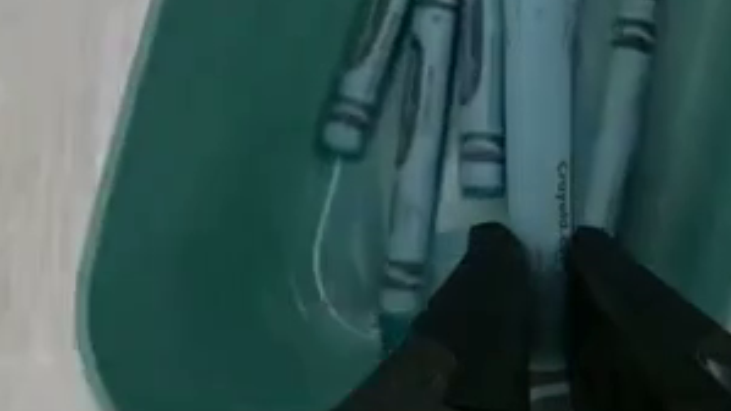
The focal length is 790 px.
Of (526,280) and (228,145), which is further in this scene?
(228,145)

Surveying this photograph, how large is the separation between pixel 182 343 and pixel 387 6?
81 mm

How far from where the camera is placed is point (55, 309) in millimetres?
206

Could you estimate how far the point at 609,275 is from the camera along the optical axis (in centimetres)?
8.7

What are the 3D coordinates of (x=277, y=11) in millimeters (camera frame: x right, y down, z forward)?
(-17, -38, 156)

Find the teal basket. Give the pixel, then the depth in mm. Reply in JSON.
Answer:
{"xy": [211, 125], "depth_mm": 149}

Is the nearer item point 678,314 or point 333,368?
point 678,314

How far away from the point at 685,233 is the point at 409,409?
0.356 ft

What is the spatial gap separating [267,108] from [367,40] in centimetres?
2.8

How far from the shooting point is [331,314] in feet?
0.578

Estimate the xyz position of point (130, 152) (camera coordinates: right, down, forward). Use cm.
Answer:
(-3.7, -0.9, 13.3)

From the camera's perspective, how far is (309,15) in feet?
0.543

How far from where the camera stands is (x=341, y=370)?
6.68 inches

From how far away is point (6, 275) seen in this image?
0.211 m

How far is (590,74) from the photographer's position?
0.161 m

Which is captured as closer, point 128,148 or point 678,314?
point 678,314

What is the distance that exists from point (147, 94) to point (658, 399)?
0.098 metres

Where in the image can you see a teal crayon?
[531, 3]

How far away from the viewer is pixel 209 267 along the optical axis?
0.155 meters
